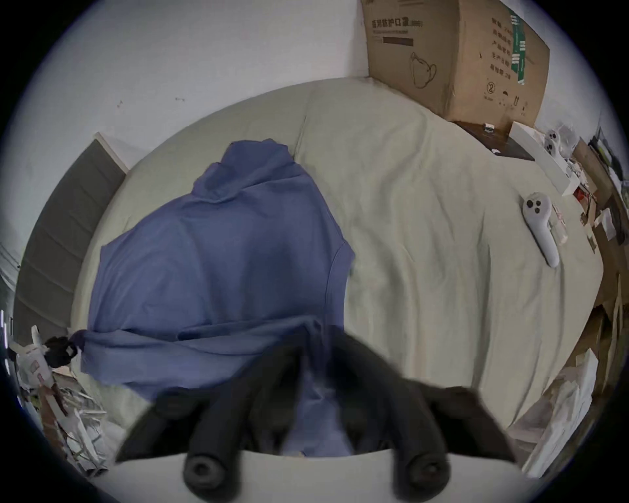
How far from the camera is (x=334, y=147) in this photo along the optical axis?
293mm

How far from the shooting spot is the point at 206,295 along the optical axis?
194 mm

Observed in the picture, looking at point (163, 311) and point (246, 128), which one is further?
point (246, 128)

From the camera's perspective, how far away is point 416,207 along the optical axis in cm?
20.9

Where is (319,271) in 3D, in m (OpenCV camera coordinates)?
(0.005, 0.020, 0.188)

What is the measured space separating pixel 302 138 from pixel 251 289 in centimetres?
30.1

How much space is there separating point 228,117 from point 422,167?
2.215ft

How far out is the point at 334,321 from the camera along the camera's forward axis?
0.163 m

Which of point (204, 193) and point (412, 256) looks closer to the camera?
point (412, 256)

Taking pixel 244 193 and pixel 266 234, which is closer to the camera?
pixel 266 234

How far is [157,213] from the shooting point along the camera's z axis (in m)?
0.280

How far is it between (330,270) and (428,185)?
190 mm

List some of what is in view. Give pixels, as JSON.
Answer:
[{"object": "cardboard box", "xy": [456, 58]}]

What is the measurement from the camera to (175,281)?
0.697ft

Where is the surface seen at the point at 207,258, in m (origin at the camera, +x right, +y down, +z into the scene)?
(-0.140, 0.009, 0.217)

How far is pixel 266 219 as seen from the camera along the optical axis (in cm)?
22.6

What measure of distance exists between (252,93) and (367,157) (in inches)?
31.52

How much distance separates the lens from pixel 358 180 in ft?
0.802
